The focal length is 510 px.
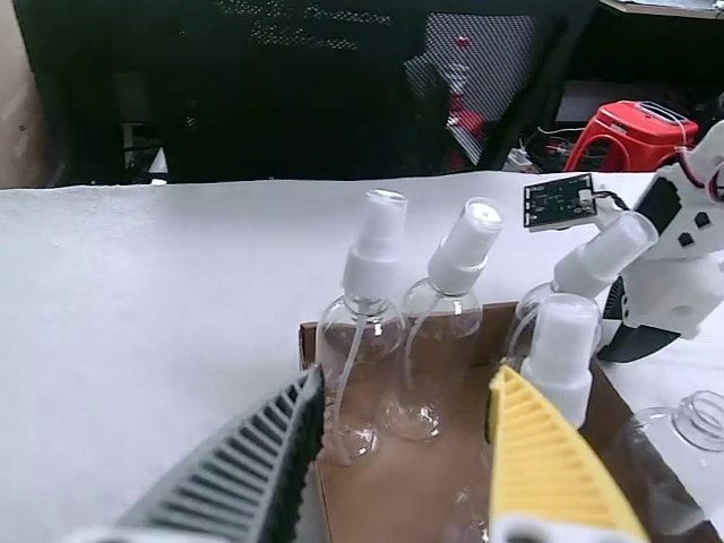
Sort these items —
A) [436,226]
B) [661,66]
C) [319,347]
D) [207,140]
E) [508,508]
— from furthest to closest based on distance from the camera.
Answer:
[661,66] > [207,140] > [436,226] > [319,347] > [508,508]

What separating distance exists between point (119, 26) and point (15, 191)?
0.187m

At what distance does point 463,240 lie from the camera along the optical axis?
8.32 inches

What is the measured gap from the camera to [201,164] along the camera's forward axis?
0.636m

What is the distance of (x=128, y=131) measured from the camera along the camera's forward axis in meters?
1.753

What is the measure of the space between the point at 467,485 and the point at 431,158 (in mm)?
462

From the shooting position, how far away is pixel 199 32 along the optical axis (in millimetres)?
500

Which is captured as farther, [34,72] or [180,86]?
[34,72]

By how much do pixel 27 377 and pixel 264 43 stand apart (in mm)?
369

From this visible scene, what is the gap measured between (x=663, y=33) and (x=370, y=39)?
6.375 ft

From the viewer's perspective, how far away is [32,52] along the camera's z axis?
1226 millimetres

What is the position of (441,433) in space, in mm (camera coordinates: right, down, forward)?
(47, 97, 307)

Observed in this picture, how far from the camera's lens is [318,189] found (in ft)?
1.714

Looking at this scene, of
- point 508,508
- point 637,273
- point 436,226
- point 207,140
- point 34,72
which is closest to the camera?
point 508,508

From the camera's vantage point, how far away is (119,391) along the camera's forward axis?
31.6 cm

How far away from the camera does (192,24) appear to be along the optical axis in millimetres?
491

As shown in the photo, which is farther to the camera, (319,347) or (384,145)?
(384,145)

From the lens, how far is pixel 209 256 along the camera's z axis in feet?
1.395

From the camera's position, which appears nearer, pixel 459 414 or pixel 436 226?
pixel 459 414

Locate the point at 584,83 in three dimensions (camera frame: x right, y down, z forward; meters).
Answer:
(0.945, -0.811, 2.191)

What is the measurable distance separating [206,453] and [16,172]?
1.301 meters

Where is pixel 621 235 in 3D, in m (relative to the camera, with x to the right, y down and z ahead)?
(0.107, -0.015, 0.211)

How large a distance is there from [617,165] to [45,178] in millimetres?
1685
